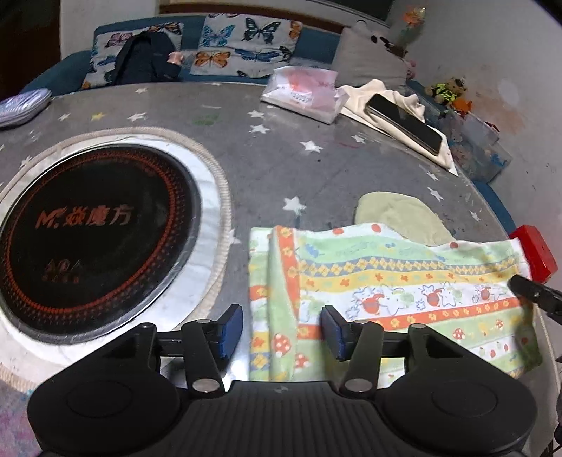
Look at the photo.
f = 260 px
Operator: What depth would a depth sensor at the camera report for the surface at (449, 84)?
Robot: 1.266 meters
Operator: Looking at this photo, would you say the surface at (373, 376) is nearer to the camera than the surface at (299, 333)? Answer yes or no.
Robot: yes
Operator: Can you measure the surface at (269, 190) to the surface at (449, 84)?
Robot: 1.883 meters
